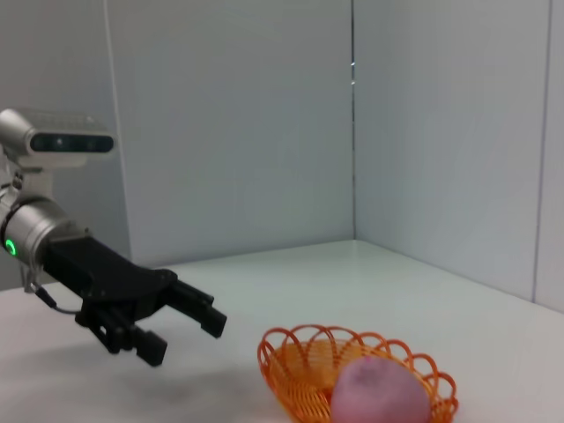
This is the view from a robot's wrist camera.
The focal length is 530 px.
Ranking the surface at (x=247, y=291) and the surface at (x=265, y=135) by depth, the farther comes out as the surface at (x=265, y=135).
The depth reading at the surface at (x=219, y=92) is 87 centimetres.
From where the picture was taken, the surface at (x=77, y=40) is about 93 centimetres away.
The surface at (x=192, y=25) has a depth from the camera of 84 centimetres.
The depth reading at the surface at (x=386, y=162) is 90 centimetres.
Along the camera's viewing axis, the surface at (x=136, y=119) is 83 centimetres out.
